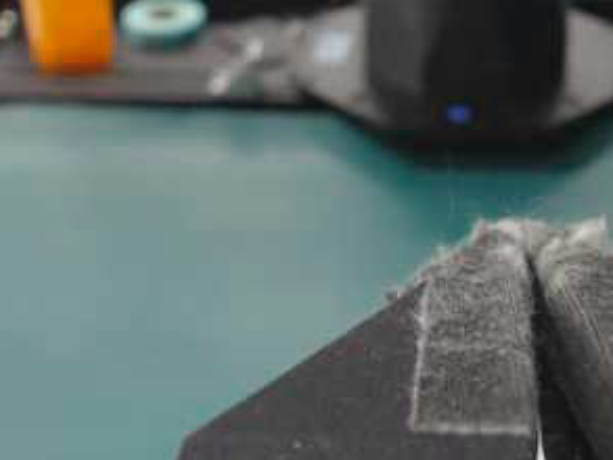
- the spot at pixel (396,283) or the spot at pixel (47,36) nearer to camera
- The spot at pixel (396,283).
- need distance the spot at pixel (47,36) to the spot at pixel (394,53)
Report lengths in mm.
- About 216 mm.
- Depth to the spot at pixel (128,80), please. Report lengths in mm.
- About 831 mm.
- Along the viewing direction, how far away is the spot at pixel (312,241) (mm)?
- About 678 mm.
- How far away from the viewer does the spot at pixel (7,178) sit (mm)?
- About 730 mm.
